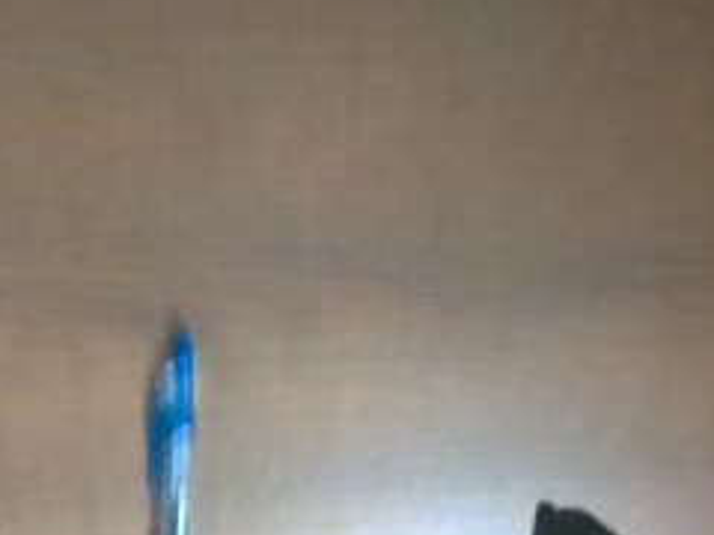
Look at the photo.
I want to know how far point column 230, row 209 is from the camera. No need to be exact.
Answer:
33 cm
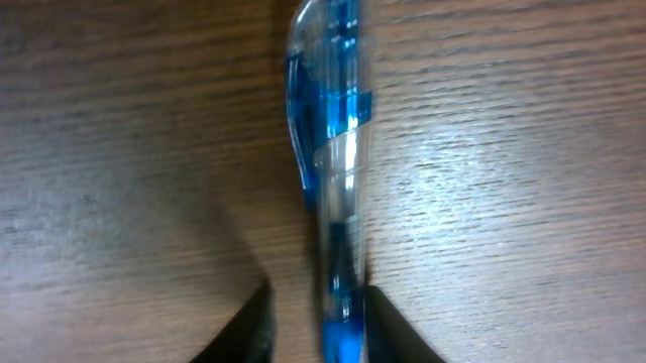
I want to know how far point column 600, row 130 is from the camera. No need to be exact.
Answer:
7 cm
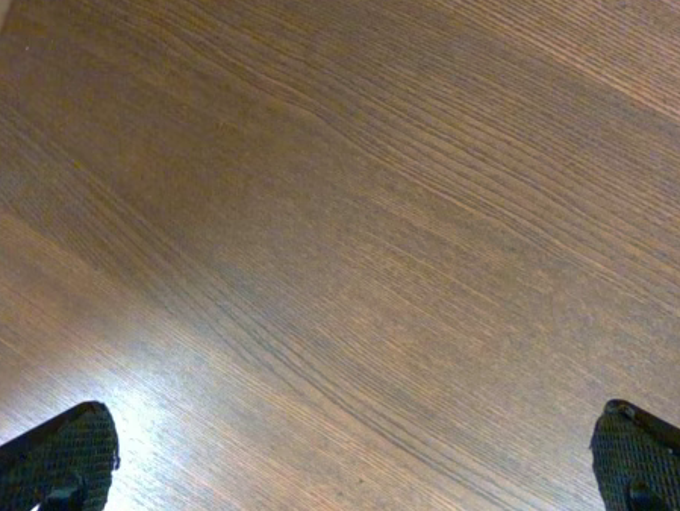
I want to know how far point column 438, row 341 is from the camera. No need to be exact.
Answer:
33 cm
